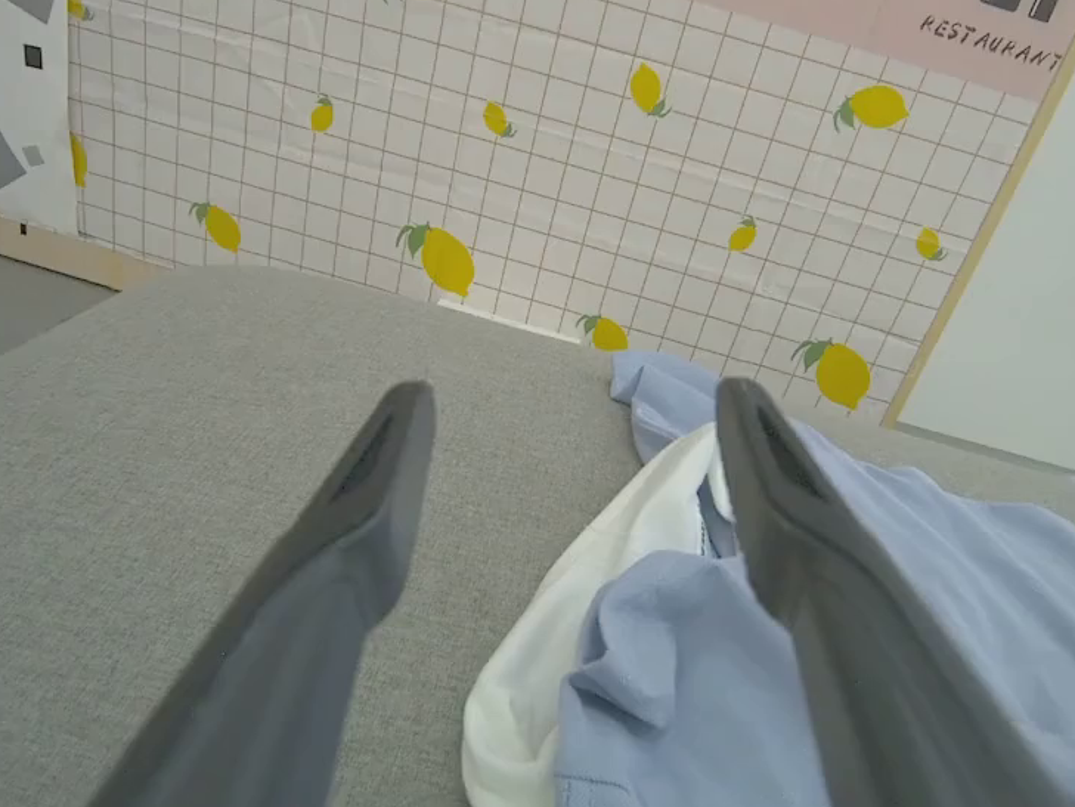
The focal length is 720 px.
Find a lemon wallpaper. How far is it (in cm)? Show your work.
Pixel: (393, 107)
Edges: (71, 36), (959, 263)
Size in the image = √((959 - 71)² + (263 - 36)²) = 917 px
Actual size ≈ 126.4 cm
Distance = focal length · actual size / size in the image = 720 · 126.4 / 917 = 99.2 cm
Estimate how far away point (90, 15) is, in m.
0.978
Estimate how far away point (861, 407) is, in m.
1.053
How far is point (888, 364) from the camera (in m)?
1.025
